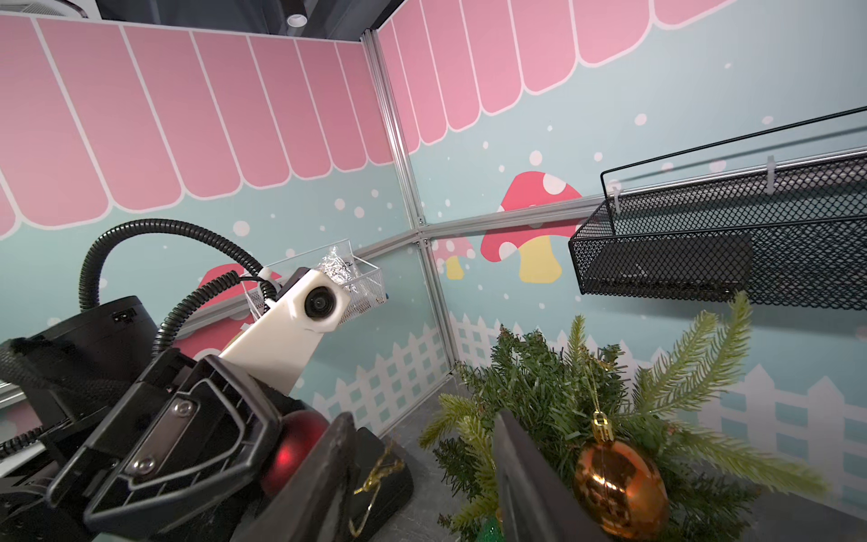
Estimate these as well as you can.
| the dark red ball located at [305, 424] lateral side | left |
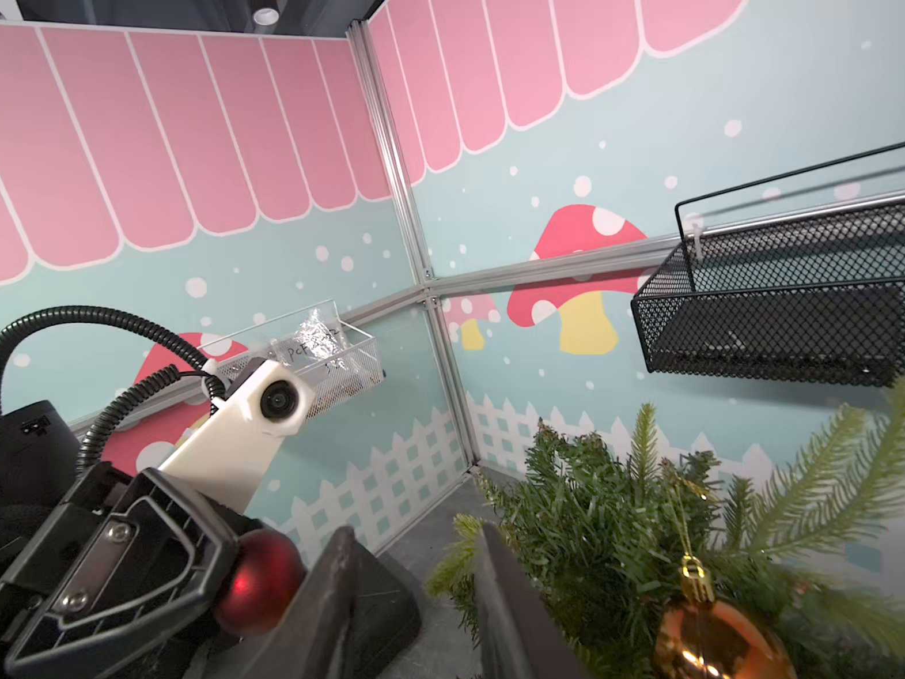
| the dark red ornament located at [268, 572] lateral side | left |
